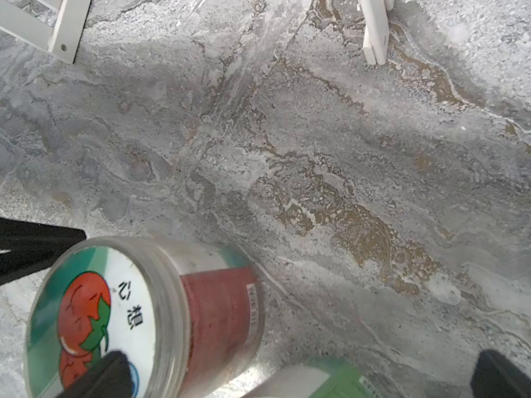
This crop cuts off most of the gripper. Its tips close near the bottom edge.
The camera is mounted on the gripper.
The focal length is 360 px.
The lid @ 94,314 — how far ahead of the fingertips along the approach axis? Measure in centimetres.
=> Roughly 4.9cm.
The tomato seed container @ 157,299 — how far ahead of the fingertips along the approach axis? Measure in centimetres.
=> Roughly 4.7cm.
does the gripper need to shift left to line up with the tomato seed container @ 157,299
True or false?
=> True.
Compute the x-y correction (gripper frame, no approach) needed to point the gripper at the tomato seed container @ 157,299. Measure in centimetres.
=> Left by 6.2cm, down by 2.3cm.
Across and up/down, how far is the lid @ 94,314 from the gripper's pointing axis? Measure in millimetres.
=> Left by 93mm, down by 35mm.
